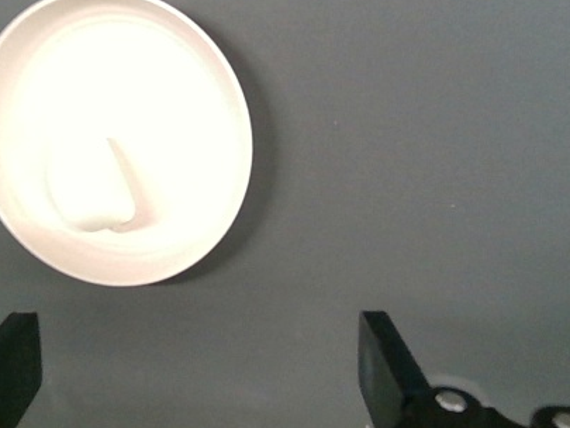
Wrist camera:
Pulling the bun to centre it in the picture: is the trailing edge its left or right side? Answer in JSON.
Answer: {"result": "left"}
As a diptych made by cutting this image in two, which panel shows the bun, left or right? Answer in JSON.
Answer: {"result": "left"}
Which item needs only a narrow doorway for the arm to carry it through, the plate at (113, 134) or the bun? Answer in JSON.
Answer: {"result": "the bun"}
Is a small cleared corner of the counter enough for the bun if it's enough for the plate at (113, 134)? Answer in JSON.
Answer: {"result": "yes"}
